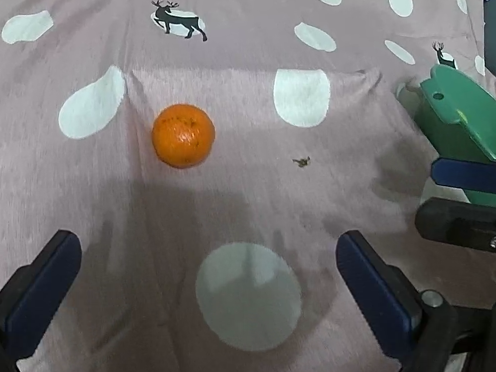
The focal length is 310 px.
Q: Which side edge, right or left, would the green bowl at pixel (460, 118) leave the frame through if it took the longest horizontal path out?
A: left
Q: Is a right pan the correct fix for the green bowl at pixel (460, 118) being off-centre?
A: yes
